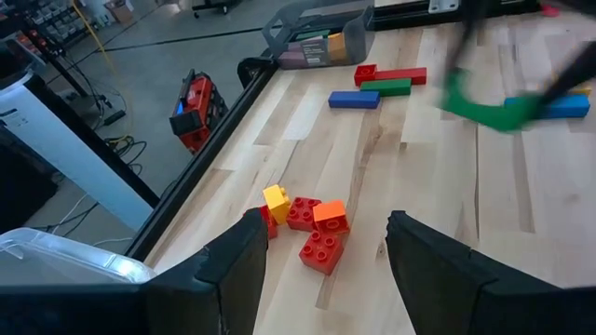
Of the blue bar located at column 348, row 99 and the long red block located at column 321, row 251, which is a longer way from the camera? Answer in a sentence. That would be the blue bar.
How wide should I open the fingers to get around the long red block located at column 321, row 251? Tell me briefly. Looks like 1.4 inches.
